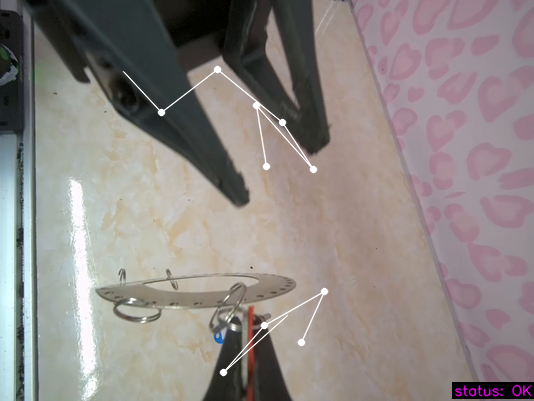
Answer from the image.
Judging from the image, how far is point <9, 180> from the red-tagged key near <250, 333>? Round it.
They're about 17 inches apart.
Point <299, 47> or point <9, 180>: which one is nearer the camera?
Point <299, 47> is closer.
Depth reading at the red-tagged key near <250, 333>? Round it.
3 inches.
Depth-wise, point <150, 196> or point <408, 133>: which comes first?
Point <150, 196> is nearer the lens.
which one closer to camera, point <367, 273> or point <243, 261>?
Point <243, 261> is nearer the lens.
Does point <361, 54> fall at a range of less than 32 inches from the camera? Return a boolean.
True
